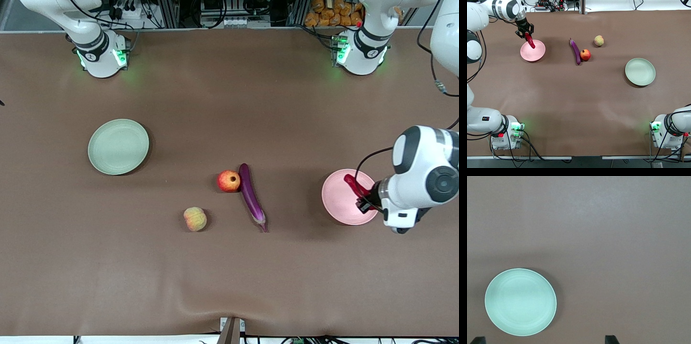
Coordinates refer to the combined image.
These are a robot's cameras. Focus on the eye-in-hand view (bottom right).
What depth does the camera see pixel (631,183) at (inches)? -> 23 in
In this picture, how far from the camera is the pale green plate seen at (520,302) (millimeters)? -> 620 mm
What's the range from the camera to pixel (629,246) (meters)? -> 0.63 m
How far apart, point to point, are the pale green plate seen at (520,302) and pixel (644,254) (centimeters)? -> 41 cm
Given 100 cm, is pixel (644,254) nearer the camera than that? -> yes
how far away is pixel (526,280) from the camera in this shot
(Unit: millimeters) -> 610 mm
